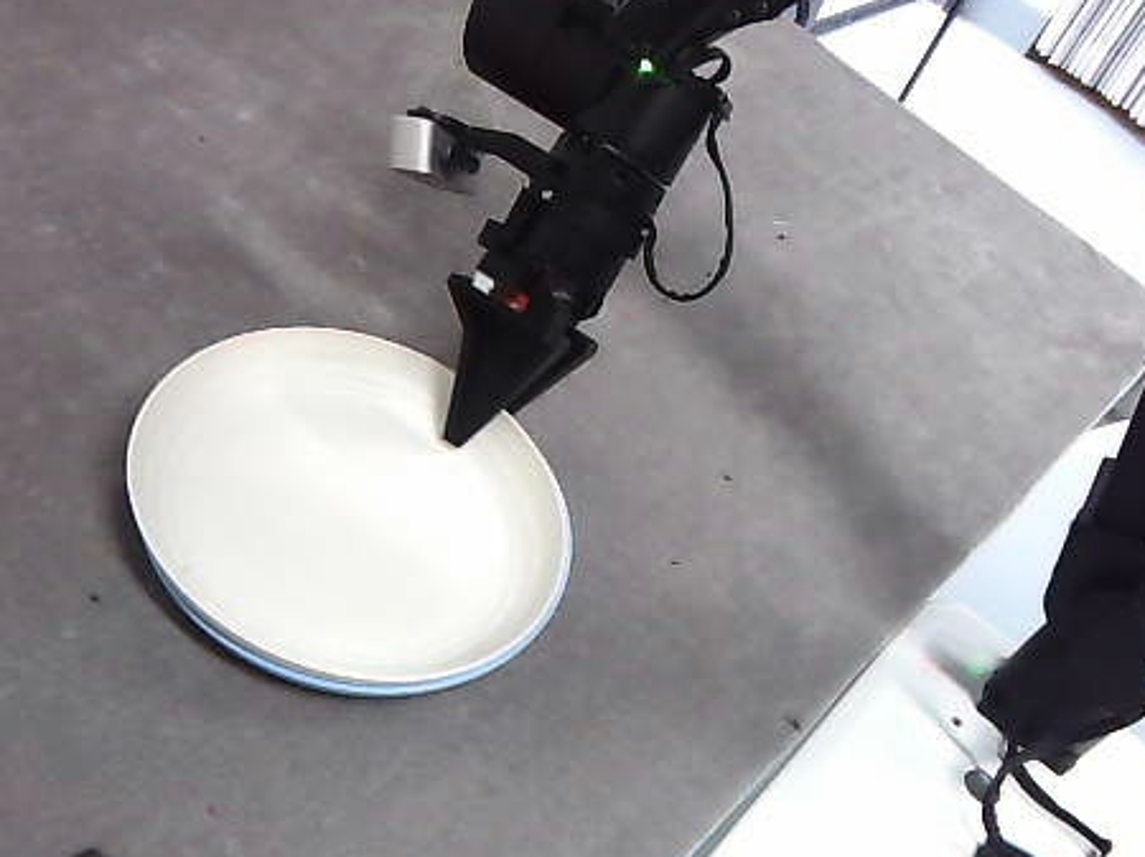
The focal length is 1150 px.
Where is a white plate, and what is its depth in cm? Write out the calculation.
Position in the image: (362, 558)
Endpoints: (135, 422), (556, 603)
Apparent span = √((556 − 135)² + (603 − 422)²) = 458 px
True span ≈ 20.6 cm
Depth = focal length × true span / apparent span = 1150 × 20.6 / 458 = 51.7 cm
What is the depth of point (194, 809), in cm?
45.3
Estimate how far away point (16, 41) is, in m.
0.694
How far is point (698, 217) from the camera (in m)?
0.812
